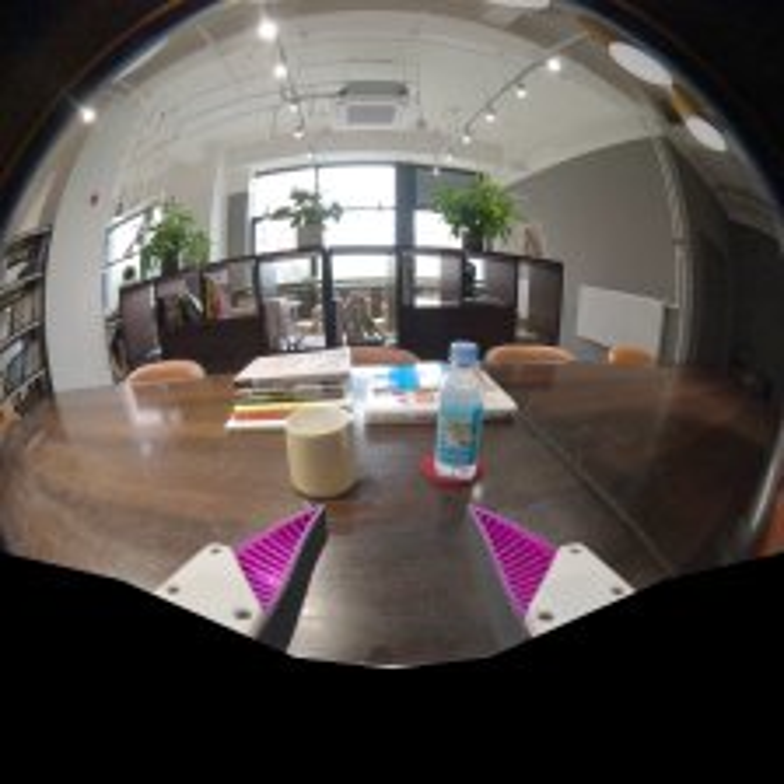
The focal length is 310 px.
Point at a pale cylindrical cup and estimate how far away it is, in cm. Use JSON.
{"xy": [320, 439], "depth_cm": 33.2}
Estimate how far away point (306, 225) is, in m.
1.528
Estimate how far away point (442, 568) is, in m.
0.254
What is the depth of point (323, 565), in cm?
25.8
